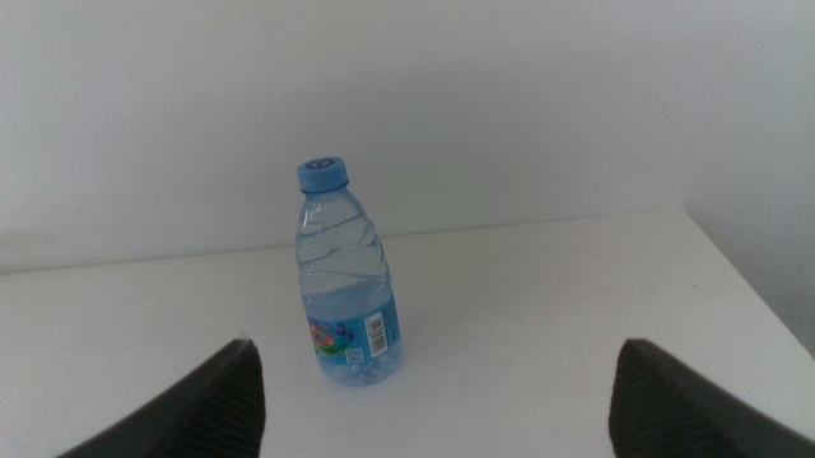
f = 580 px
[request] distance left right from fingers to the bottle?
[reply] left: 5 centimetres
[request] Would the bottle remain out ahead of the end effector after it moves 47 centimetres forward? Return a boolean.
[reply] false
